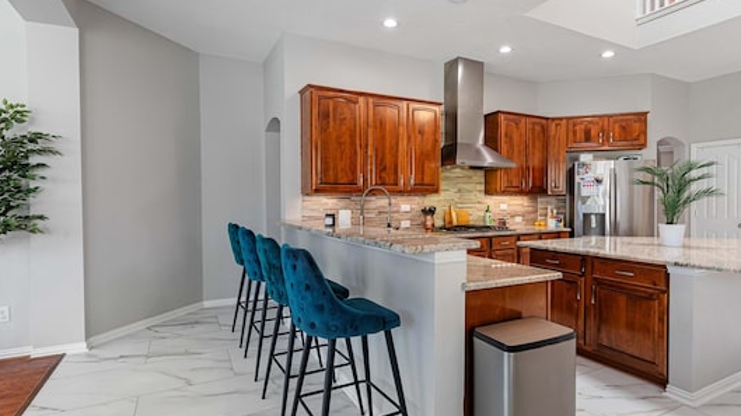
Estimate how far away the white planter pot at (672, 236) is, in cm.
323.2
